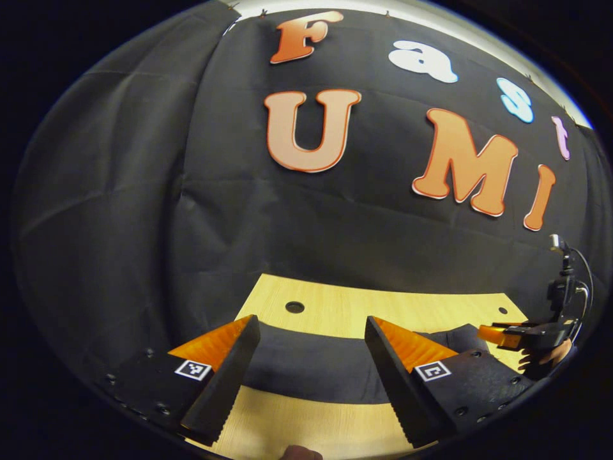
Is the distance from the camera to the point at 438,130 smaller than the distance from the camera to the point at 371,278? yes
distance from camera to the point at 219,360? Somewhere near 8.2 centimeters.
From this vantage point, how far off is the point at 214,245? Estimated at 71.6 centimeters.
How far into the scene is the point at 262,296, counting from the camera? That's 59.9 centimeters.
